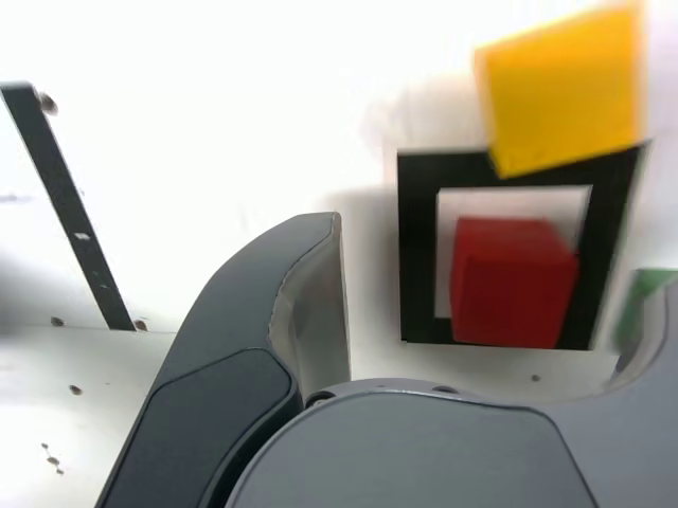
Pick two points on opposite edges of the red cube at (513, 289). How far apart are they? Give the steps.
Actual size ≈ 5.6 cm
Opposite edges: (512, 346), (515, 218)
Size in the image = √((515 − 512)² + (346 − 218)²) = 128 px
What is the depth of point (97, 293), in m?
0.26
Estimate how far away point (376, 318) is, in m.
0.23
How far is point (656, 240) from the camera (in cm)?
17.8
